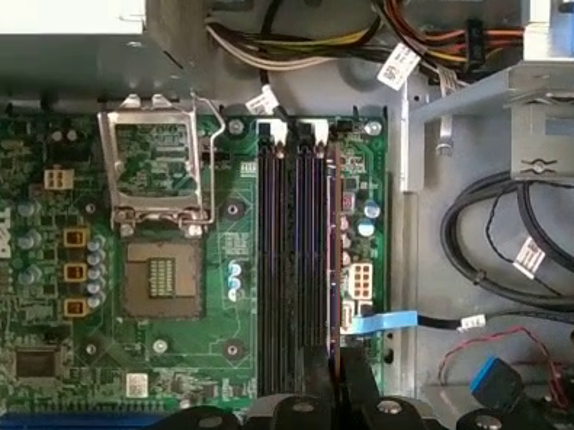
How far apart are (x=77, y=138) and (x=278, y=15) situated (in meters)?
0.12

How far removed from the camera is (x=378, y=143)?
30.1 cm

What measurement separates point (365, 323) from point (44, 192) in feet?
0.58

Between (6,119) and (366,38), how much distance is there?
19.2 cm

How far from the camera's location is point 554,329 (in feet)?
1.01

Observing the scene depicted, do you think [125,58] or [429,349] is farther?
[429,349]

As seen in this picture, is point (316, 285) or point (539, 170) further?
point (316, 285)

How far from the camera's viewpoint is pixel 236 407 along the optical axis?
1.020 feet

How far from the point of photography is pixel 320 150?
0.961 ft

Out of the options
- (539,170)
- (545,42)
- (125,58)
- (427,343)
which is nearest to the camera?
(545,42)

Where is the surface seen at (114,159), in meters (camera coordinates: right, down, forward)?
(-0.086, -0.028, 0.284)

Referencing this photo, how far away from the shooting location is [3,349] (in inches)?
12.13

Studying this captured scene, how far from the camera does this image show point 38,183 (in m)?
0.30

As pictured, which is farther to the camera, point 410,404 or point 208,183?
point 208,183

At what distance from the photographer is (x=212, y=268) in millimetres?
305

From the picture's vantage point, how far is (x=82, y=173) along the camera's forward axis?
29.9 cm

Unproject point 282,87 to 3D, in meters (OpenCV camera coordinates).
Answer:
(-0.002, -0.068, 0.305)

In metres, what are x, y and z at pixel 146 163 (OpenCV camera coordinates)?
(-0.073, -0.027, 0.299)

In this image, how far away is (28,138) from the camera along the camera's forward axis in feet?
0.98

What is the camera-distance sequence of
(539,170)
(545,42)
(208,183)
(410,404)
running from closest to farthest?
(410,404) → (545,42) → (539,170) → (208,183)

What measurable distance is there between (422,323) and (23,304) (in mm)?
210

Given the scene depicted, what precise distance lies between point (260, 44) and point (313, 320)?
0.477 feet

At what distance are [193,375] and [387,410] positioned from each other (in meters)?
0.21
